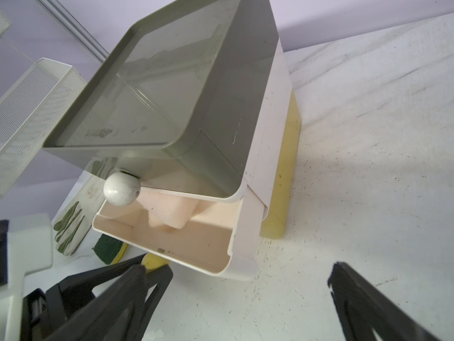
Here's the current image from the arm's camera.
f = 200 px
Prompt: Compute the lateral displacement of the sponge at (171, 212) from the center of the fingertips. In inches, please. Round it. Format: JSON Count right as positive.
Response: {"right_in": -3}

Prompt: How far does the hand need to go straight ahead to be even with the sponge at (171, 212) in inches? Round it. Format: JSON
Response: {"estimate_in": 4}

